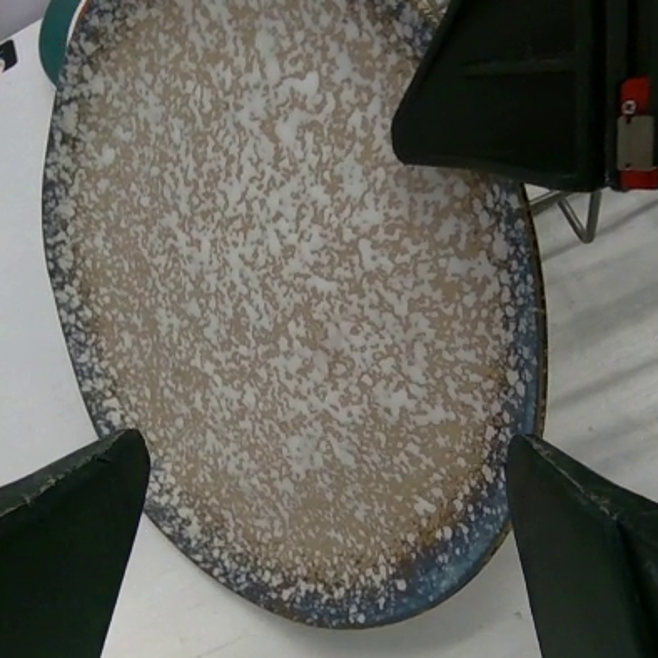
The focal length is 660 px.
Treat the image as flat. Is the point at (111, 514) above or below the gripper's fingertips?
The point at (111, 514) appears below the gripper's fingertips in the image.

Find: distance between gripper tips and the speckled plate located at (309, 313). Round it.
The separation between the fingertips and the speckled plate located at (309, 313) measures 11 centimetres.

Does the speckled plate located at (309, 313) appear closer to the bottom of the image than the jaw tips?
No.

